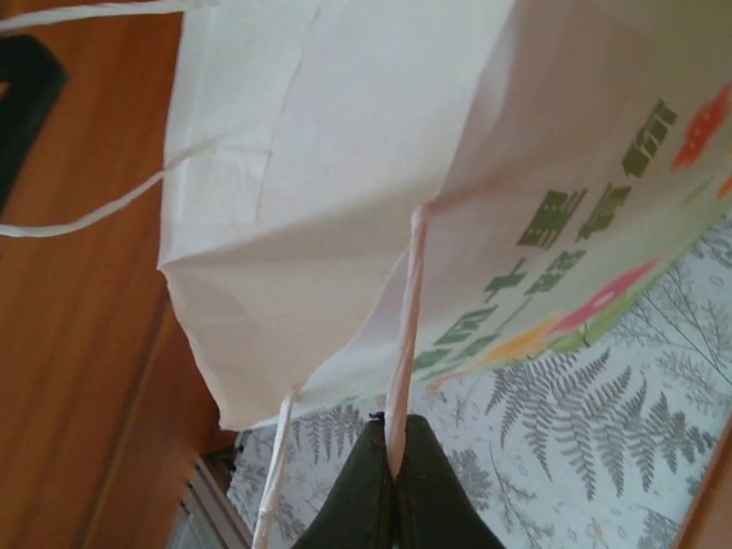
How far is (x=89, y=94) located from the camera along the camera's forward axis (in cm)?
46.7

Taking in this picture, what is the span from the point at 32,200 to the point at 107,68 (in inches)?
5.50

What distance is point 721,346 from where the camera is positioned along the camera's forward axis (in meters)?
0.291

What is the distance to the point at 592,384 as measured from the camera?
1.120ft

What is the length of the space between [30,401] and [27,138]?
46.2cm

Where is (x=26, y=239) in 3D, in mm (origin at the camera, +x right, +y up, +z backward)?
(-316, 33, -475)

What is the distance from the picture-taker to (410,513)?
0.060m

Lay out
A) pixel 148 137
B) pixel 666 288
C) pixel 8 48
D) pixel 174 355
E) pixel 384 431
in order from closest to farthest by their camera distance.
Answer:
pixel 384 431 < pixel 8 48 < pixel 666 288 < pixel 148 137 < pixel 174 355

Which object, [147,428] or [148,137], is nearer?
[148,137]

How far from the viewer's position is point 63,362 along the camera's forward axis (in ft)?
1.747

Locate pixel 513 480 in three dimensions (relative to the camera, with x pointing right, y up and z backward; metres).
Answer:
(0.110, -0.153, -0.369)

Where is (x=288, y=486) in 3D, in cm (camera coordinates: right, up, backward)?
(-8.5, -23.3, -55.2)

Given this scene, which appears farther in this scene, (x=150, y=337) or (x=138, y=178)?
(x=150, y=337)

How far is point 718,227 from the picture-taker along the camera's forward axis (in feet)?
0.996

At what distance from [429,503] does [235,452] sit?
68.8 centimetres

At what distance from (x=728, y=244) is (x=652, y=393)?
0.104m

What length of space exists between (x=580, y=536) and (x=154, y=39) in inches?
21.70

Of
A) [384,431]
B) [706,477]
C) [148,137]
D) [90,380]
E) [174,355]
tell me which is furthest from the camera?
[174,355]

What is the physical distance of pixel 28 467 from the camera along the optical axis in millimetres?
545

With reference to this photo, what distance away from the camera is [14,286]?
18.87 inches

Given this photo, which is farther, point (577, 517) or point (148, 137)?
point (148, 137)

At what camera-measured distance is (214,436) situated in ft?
2.270

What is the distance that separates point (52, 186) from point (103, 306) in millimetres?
133
